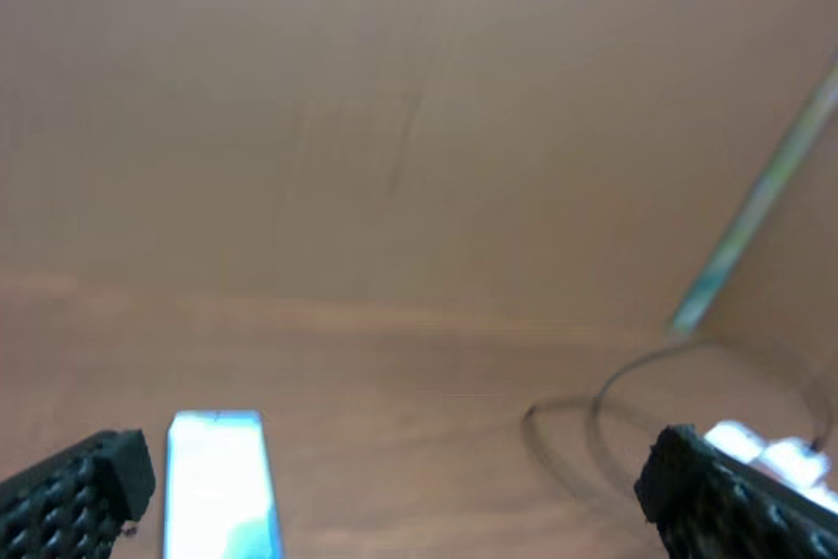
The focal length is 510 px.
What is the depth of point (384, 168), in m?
0.673
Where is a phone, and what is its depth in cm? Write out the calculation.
Pixel: (222, 519)
Opposite edges: (166, 485), (270, 485)
Span in the image = 270 - 166 = 104 px
Physical span ≈ 7.7 cm
Depth = focal length * physical span / span in the image = 510 * 7.7 / 104 = 37.8 cm
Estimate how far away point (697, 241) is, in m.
0.947
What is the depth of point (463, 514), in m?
0.439
